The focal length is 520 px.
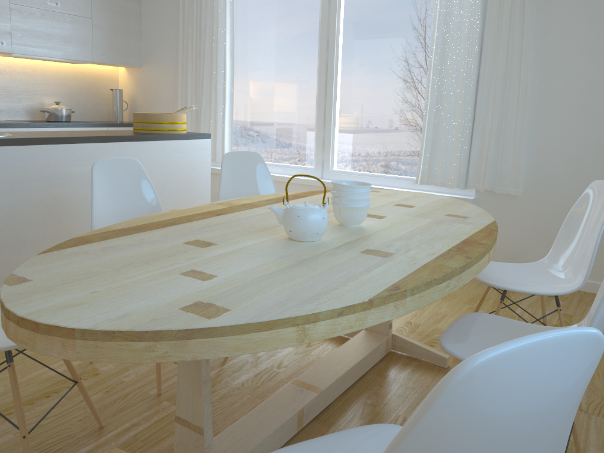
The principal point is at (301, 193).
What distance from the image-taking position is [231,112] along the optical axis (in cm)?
504

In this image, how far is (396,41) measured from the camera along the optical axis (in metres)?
4.18

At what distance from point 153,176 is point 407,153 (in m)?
2.00

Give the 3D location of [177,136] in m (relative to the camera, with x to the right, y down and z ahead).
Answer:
(-0.86, -0.39, 3.60)

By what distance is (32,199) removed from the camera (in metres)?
2.79

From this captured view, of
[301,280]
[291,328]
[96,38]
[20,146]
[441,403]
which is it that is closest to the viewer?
[441,403]

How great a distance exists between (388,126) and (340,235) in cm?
268

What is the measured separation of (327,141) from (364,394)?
2.77m

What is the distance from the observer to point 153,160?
3448mm

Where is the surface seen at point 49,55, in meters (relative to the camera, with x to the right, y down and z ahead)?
(-2.34, -1.28, 4.83)

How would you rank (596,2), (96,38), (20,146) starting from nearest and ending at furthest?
(20,146), (596,2), (96,38)

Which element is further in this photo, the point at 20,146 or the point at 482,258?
the point at 20,146

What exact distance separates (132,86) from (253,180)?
340cm

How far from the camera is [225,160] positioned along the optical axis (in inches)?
116

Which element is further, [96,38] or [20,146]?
[96,38]

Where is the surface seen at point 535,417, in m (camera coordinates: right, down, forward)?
(0.28, 0.27, 0.62)

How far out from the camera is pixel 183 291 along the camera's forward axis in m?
1.18

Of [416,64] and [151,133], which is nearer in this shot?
[151,133]

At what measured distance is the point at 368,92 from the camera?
4.36m

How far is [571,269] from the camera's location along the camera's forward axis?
7.19ft

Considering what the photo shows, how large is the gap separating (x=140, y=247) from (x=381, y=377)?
50.7 inches

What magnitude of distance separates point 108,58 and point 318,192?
365 cm

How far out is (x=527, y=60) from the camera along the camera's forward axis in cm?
351
